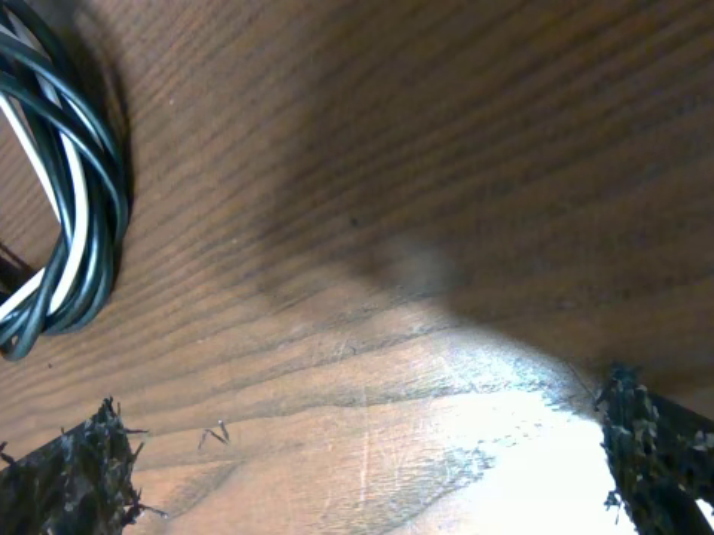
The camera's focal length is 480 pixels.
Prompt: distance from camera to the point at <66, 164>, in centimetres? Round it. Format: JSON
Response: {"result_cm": 13}

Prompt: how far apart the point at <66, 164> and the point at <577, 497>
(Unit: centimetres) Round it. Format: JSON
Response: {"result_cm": 15}

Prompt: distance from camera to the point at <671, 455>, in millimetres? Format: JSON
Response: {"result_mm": 76}

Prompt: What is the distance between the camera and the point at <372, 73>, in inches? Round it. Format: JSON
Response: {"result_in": 4}

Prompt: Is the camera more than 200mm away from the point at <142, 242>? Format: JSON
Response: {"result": false}

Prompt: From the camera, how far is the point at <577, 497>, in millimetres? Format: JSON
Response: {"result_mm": 104}

